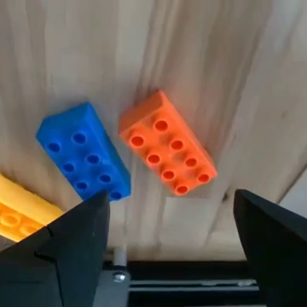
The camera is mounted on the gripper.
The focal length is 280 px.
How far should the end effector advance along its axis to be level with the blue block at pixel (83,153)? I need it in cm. Roughly 5.7cm.
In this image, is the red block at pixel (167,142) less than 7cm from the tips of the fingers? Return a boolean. True
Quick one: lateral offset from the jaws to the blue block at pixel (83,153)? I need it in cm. Left: 4.8cm.
